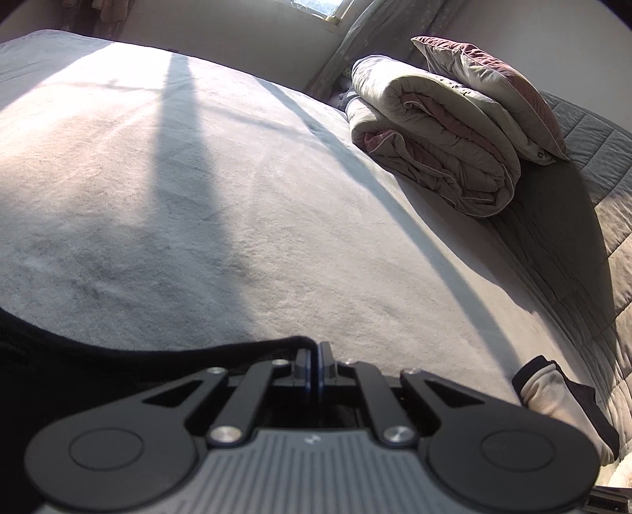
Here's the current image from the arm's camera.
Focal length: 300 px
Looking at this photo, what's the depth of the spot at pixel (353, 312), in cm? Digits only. 22.6
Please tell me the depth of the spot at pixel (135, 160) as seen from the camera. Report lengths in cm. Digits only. 22.9
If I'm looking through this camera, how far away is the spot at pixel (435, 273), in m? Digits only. 0.351
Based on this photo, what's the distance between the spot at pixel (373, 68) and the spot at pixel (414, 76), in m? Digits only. 0.270
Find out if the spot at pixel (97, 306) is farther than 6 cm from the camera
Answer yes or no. Yes.
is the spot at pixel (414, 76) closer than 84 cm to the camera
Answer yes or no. Yes.
